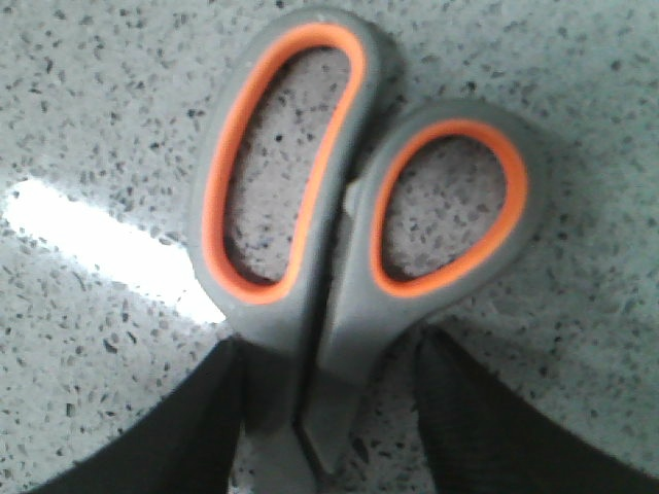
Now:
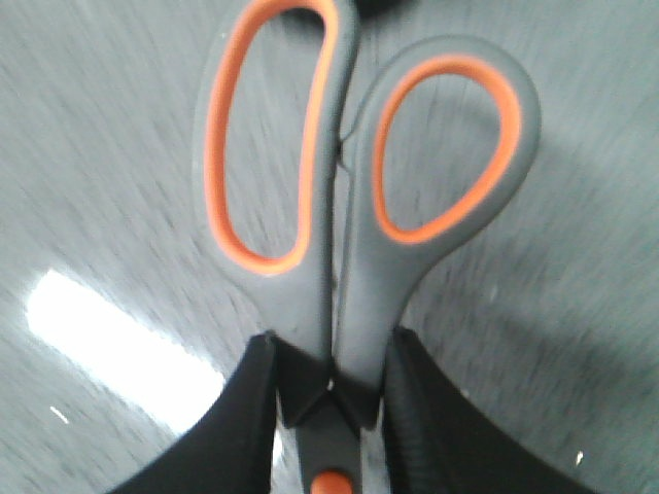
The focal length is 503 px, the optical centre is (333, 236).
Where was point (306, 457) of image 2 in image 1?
moved
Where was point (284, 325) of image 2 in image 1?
moved
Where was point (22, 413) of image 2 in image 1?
out of view
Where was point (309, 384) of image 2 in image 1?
moved
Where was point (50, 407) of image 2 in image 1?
out of view
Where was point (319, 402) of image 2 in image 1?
moved
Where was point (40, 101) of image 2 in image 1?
out of view
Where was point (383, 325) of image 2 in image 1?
moved
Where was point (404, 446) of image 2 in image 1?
on the gripper
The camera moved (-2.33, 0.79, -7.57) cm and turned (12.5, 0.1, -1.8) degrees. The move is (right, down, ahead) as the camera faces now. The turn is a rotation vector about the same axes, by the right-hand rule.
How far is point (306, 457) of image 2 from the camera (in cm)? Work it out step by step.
Same point in image 1: it moved, so can't triangulate
Estimated depth ~ 11.1 cm
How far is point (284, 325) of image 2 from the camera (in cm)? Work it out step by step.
Same point in image 1: it moved, so can't triangulate
Estimated depth ~ 10.3 cm
